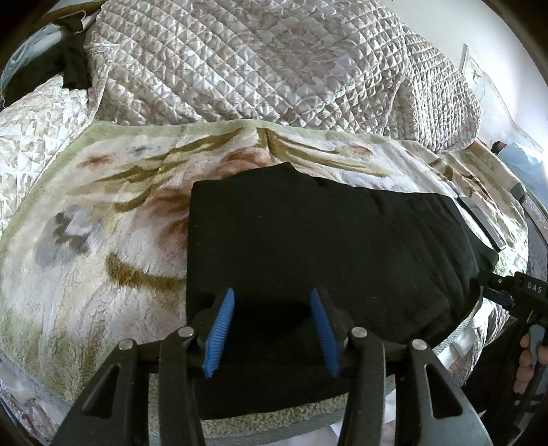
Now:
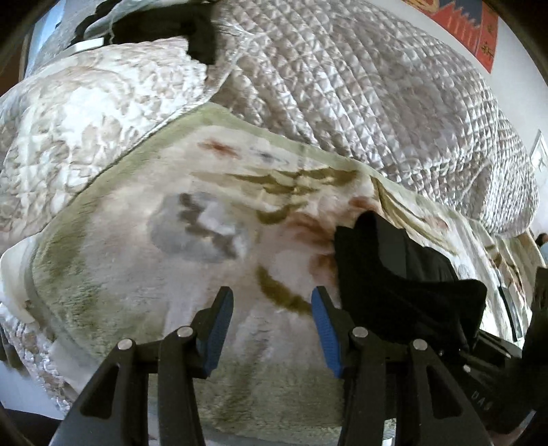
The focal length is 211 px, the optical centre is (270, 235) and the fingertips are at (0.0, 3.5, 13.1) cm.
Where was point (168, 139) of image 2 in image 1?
[52, 172]
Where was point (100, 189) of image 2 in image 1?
[8, 236]
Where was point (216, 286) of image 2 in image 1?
[68, 281]
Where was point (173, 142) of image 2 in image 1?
[56, 173]
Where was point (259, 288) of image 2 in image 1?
[106, 272]
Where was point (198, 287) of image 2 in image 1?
[57, 286]
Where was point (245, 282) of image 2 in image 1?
[92, 271]
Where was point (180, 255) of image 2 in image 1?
[50, 265]
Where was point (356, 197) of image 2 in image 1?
[231, 152]
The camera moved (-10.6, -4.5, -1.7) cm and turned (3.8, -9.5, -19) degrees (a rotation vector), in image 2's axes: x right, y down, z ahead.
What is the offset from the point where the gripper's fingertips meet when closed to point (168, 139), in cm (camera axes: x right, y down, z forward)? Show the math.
Same point in image 1: (52, 172)
Lens distortion: too large to triangulate
Estimated depth ≈ 25.4 cm
Right of the camera ≈ -14.7 cm
Down from the camera ≈ -13.8 cm
Offset = (right, down, depth) − fingertips = (-14.7, -13.8, 25.4) − (0.0, 3.5, 13.1) = (-14.7, -17.3, 12.3) cm
Is that point where the fingertips would close? no
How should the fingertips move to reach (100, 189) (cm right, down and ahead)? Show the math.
Same point in image 1: (8, 236)
Lens distortion: too large to triangulate
Estimated depth ≈ 16.3 cm
Right of the camera ≈ -17.7 cm
Down from the camera ≈ -4.8 cm
Offset = (right, down, depth) − fingertips = (-17.7, -4.8, 16.3) − (0.0, 3.5, 13.1) = (-17.7, -8.3, 3.2) cm
Is that point where the fingertips would close? no
